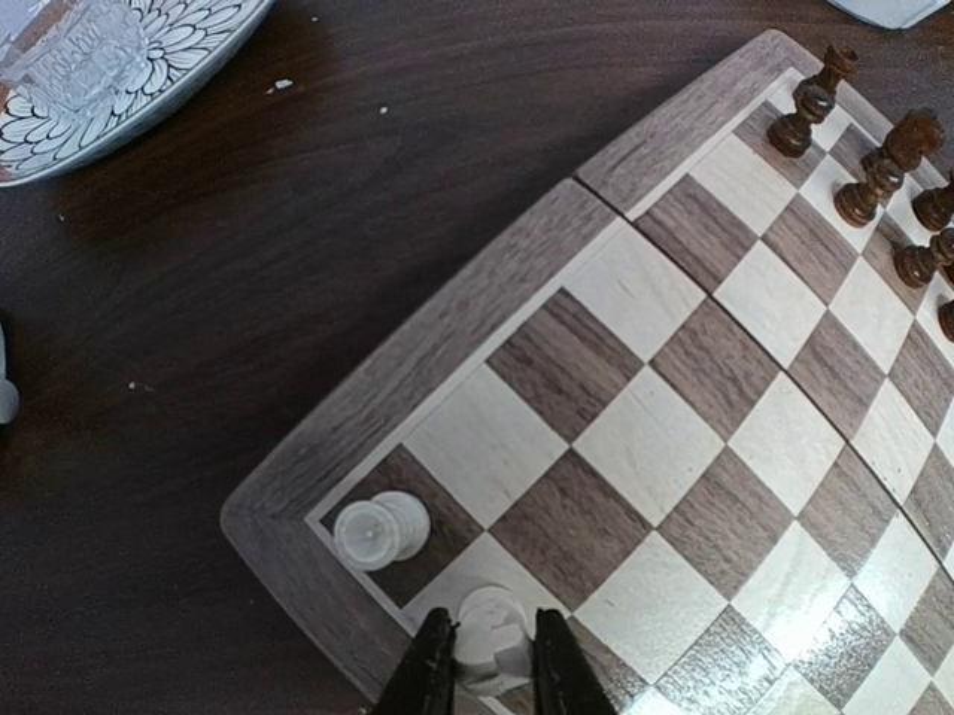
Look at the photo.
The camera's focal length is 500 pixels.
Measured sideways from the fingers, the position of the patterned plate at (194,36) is 0.16 metres to the left.
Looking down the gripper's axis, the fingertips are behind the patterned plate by 0.18 metres.
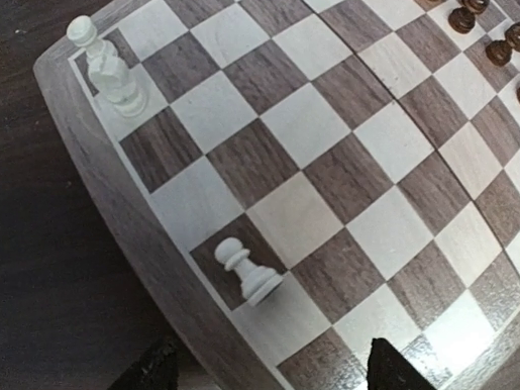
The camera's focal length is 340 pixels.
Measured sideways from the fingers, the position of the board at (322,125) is 0.02 metres to the right.
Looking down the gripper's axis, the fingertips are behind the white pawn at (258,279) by 0.04 metres.
